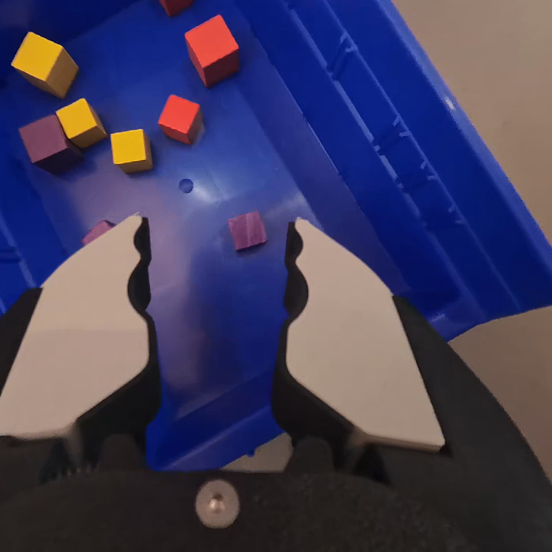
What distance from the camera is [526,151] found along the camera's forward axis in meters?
0.26

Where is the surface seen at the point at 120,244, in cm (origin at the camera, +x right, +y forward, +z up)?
(-4.6, 10.2, 1.0)

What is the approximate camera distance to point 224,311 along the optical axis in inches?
9.44

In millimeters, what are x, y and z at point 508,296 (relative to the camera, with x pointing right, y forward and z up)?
(98, 180, -7)

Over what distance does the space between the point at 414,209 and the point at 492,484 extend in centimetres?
15.6

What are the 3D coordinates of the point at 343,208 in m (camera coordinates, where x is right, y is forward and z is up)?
(0.041, 0.246, 0.046)

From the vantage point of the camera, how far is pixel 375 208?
231mm

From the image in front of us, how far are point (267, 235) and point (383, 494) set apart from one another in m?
0.20

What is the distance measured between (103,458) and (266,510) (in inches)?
1.01

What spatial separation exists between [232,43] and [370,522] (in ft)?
0.79

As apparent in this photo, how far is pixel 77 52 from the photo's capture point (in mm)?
227

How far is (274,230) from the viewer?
0.24 meters

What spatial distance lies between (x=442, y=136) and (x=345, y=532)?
0.496 ft

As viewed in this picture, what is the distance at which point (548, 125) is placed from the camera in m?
0.26

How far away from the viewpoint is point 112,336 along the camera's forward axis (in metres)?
0.07

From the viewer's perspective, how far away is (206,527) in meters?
0.05

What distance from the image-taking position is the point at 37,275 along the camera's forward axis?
18.6cm

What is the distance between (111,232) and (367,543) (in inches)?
3.74
